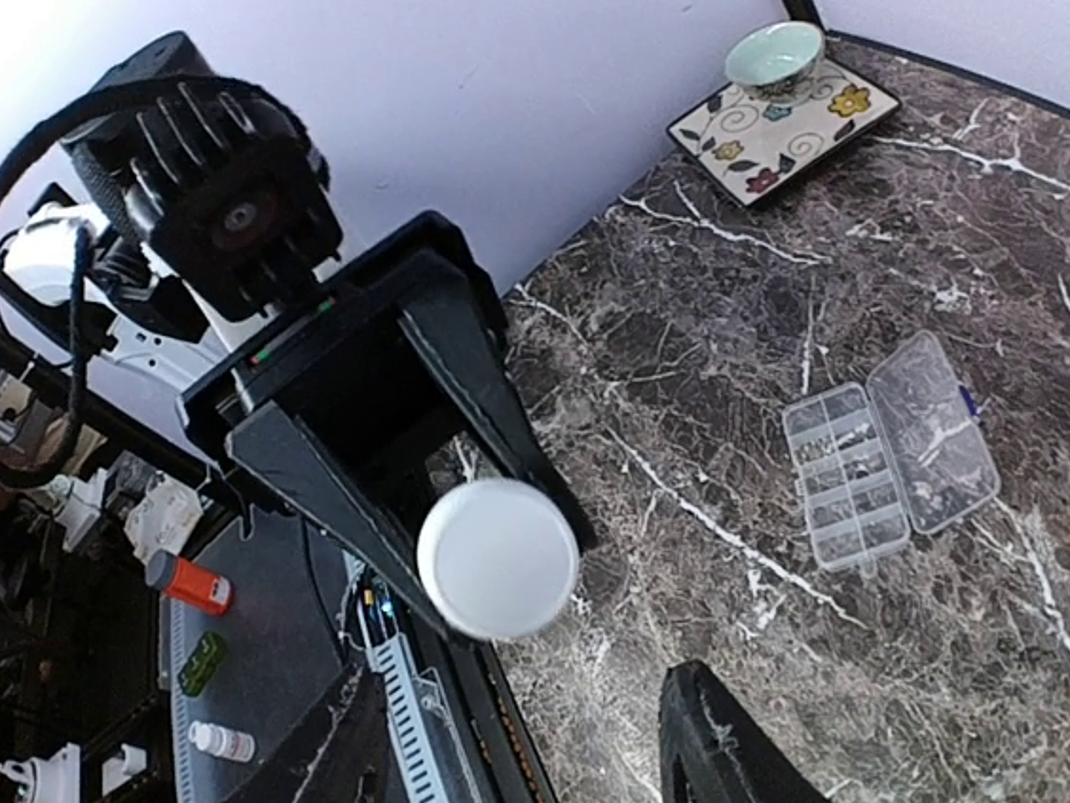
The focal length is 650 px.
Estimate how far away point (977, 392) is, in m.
0.378
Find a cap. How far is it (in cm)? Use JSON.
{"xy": [498, 560], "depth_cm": 11.3}
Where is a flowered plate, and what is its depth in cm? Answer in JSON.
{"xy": [756, 145], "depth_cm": 63.5}
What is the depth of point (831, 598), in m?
0.370
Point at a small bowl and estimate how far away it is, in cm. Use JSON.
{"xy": [773, 63], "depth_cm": 63.6}
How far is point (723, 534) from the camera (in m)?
0.444
